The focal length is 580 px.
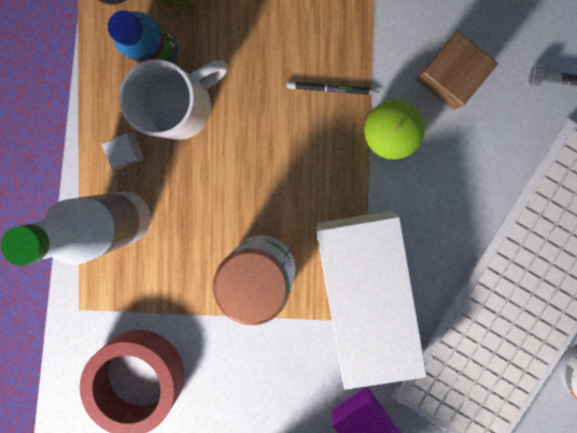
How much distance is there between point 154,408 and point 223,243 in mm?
199

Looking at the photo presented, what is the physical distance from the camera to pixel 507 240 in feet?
2.052

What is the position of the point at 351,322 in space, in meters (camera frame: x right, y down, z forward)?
(0.063, 0.106, 0.584)

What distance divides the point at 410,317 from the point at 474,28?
0.315 m

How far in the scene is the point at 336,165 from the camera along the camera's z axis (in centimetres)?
64.5

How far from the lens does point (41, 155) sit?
1.342 metres

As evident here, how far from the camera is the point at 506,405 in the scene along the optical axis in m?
0.642

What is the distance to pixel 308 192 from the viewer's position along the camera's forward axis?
0.650 m

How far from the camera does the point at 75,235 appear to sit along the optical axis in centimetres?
49.3

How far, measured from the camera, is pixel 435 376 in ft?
2.112

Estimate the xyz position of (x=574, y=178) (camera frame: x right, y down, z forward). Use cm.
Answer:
(30.1, -4.0, 61.5)

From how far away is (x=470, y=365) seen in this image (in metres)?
0.640

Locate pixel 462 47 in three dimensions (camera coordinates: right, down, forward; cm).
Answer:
(17.3, -16.7, 57.6)

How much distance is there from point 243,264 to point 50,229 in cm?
17.5

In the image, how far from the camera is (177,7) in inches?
24.50

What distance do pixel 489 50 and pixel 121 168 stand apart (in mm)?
427
